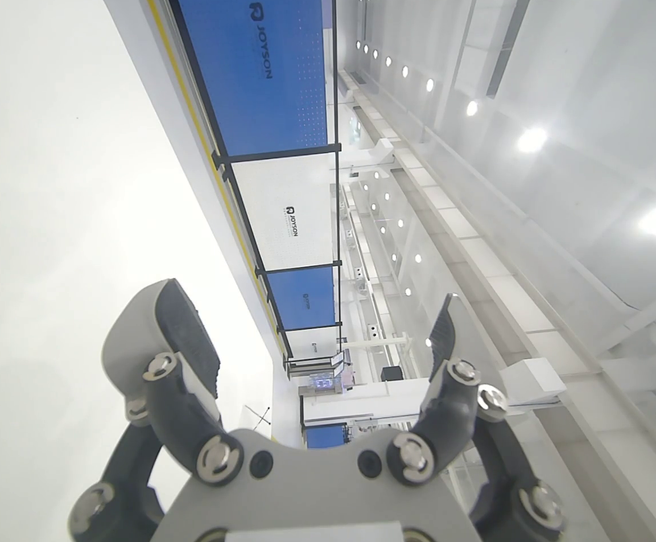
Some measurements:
> Who's farther from the camera here, point (x=406, y=290) or point (x=56, y=541)?
point (x=406, y=290)
> How long would a straight line from point (x=324, y=316) to point (x=482, y=61) be? (in feet)
about 15.6 feet
> Is point (x=324, y=316) more than 30 feet from where the picture was taken?
no
